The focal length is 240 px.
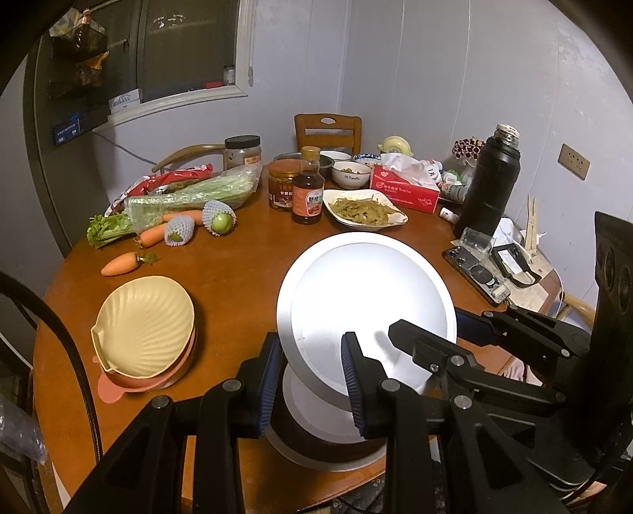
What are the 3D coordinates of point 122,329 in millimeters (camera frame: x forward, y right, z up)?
(231, -242, -67)

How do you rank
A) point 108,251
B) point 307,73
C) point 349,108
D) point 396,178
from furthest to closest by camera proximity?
point 349,108 → point 307,73 → point 396,178 → point 108,251

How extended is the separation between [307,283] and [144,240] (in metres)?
0.398

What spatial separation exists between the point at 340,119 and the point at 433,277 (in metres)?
1.383

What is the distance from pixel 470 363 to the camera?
9.2 cm

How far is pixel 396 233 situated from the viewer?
483mm

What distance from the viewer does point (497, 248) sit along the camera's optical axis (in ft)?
1.448

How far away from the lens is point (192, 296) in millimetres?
321

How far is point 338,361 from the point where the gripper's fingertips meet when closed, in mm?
36

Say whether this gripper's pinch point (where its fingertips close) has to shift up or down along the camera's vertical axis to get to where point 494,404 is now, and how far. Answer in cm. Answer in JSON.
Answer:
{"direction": "down", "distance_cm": 1.8}

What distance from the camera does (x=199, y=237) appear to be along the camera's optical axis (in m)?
0.425

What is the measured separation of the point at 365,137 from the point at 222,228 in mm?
1200

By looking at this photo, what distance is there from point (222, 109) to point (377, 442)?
1499 millimetres

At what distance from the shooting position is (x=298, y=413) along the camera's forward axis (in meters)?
0.172

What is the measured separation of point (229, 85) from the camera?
0.972 m

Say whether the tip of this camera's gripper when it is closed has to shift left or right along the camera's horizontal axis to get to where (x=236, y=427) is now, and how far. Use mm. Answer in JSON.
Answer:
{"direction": "left", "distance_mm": 24}

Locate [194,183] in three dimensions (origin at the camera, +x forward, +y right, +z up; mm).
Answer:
(467, -269, 208)

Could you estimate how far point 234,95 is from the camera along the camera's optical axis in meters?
1.016

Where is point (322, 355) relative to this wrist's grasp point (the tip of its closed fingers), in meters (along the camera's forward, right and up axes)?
(0.022, 0.006, -0.017)

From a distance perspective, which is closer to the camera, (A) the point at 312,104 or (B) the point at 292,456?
(B) the point at 292,456

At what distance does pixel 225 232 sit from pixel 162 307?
0.655 feet

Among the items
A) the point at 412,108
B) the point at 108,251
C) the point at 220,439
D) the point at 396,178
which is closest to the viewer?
the point at 220,439

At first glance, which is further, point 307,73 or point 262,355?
point 307,73

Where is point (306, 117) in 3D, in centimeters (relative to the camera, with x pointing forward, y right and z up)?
(110.2, -4.5, 85.2)

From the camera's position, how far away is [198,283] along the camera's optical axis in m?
0.339

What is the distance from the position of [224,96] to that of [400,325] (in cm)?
144.4

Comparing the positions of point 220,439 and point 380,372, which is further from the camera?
point 380,372
